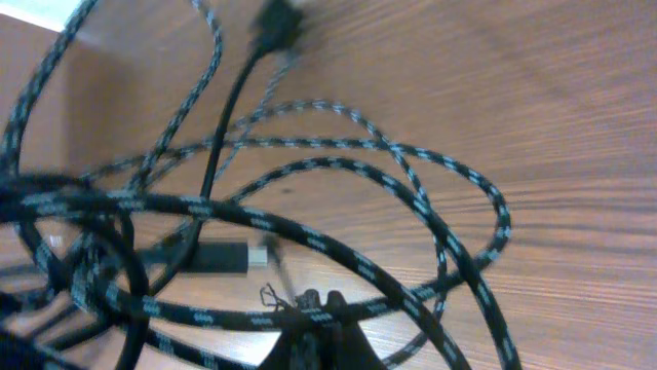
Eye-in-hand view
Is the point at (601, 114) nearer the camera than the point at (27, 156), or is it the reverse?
The point at (601, 114)
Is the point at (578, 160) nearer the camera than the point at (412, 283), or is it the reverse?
The point at (578, 160)
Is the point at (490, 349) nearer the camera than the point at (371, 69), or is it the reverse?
The point at (490, 349)
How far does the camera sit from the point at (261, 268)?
32.1 cm
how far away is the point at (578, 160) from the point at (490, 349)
12.1 cm
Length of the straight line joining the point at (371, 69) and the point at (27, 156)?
67.6 cm
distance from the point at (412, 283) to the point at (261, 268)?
15.2 cm
